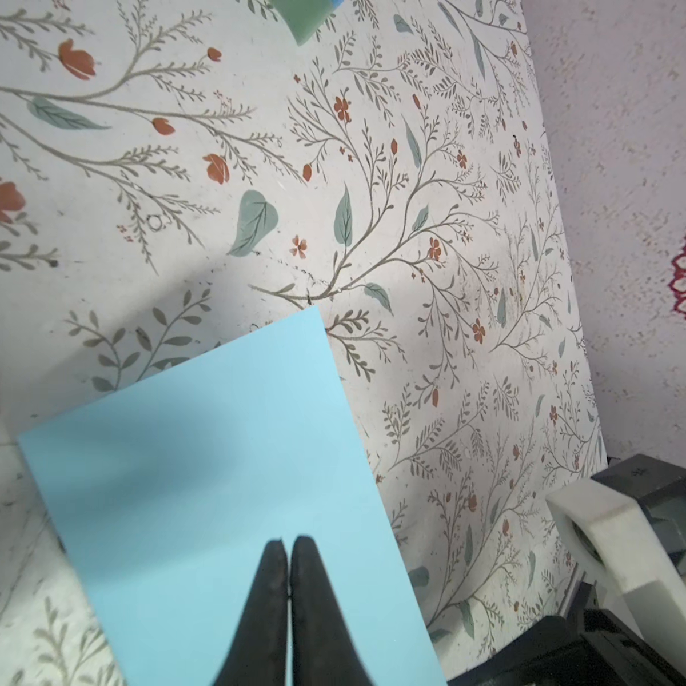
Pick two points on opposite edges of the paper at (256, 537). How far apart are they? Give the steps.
Actual span ≈ 9.1 cm
Edge pixels: (88, 596), (378, 496)
Apparent span = √((378 - 88)² + (596 - 496)²) = 307 px
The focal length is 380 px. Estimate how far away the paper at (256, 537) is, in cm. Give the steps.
Distance from the camera = focal length × actual span / apparent span = 380 × 9.1 / 307 = 11.3 cm
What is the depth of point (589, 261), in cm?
48.9
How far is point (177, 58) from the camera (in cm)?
15.3
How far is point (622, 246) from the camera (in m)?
0.461
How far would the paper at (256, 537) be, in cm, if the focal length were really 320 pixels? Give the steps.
Distance from the camera = focal length × actual span / apparent span = 320 × 9.1 / 307 = 9.5 cm
